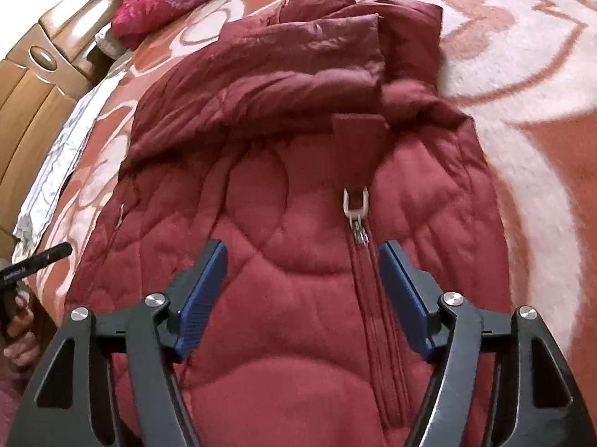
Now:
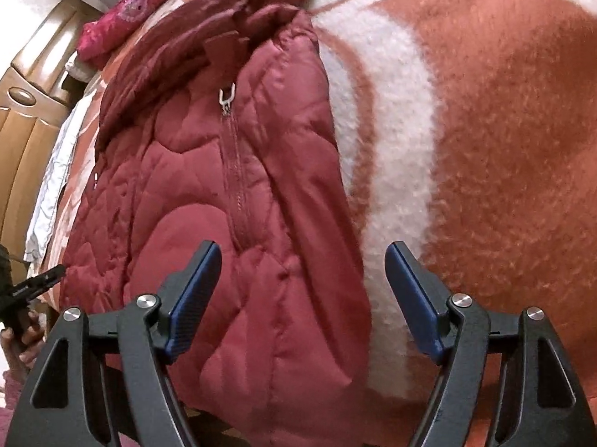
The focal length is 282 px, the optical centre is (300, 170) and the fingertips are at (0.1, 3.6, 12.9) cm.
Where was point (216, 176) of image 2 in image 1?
[356, 338]
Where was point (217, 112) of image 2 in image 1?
[342, 228]
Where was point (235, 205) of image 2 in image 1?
[387, 384]
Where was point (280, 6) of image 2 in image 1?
[430, 92]
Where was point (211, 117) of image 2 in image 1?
[334, 233]
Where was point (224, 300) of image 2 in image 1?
out of view
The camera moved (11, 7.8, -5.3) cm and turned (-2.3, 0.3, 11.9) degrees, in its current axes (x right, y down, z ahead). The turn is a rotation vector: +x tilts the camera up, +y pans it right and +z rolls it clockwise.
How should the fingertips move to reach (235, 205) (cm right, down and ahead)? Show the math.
In image 1: (387, 384)
Lens distortion: too large to triangulate
Depth ≈ 17.3 cm
Right of the camera = (x - centre x) · depth / focal length = (235 - 300) · 17.3 / 282 = -4.0 cm
Down from the camera = (y - centre y) · depth / focal length = (205 - 170) · 17.3 / 282 = 2.1 cm
From the fingertips = (right, down, depth) - fingertips = (-4.0, 2.1, 17.3) - (0.1, 3.6, 12.9) = (-4.1, -1.5, 4.4) cm
If I closed now, would that point be between the fingertips? no
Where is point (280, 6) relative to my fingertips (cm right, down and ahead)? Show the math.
In image 1: (430, 92)
Lens distortion: too large to triangulate
Depth ≈ 24.6 cm
Right of the camera ≈ -2.0 cm
Down from the camera ≈ -16.5 cm
From the fingertips = (right, down, depth) - fingertips = (-2.0, -16.5, 24.6) - (0.1, 3.6, 12.9) = (-2.1, -20.1, 11.7) cm
If I closed now, would that point be between the fingertips? no
